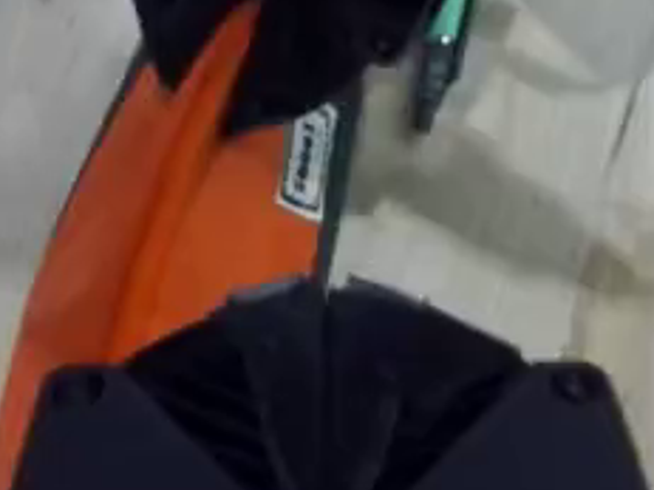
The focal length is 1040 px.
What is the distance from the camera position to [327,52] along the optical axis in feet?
0.838

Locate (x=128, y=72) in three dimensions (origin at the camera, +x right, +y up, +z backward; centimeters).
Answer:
(-6.6, 5.8, -34.6)

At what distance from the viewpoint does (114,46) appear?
14.46 inches

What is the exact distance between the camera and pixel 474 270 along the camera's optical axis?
0.361m

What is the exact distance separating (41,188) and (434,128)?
139mm

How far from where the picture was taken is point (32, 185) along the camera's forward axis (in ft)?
1.179

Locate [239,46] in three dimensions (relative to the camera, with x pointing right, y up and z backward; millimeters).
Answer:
(-23, 52, -271)

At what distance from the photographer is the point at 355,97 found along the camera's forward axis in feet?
1.146

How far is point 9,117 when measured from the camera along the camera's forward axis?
36.2 centimetres

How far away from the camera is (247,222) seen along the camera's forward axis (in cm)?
29.7

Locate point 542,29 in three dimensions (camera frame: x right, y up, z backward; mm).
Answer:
(78, 78, -374)

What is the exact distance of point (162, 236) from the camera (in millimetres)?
263

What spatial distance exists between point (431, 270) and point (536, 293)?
0.037 meters

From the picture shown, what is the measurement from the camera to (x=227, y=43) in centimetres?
27.1
